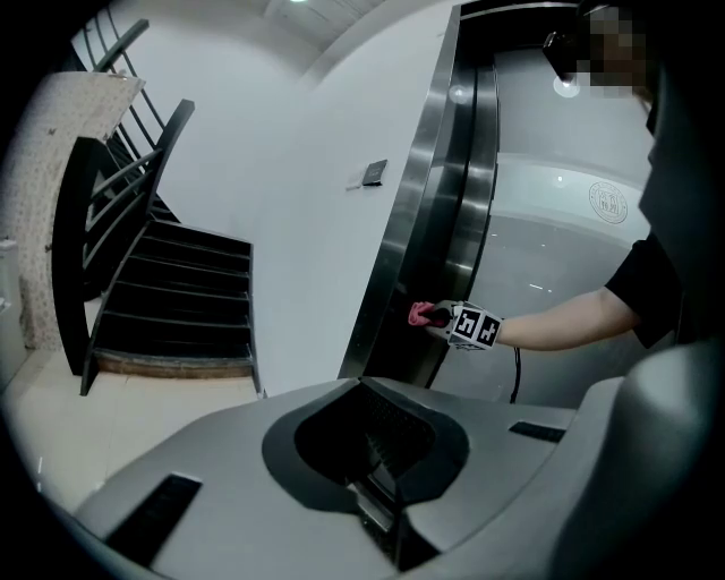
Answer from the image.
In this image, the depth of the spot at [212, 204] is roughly 1.899 m.
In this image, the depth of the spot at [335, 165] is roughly 0.672 m.
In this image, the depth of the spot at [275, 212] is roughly 1.129 m.
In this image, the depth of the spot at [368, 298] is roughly 0.393 m.
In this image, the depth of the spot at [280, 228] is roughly 1.013 m.
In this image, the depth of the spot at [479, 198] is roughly 0.431 m.
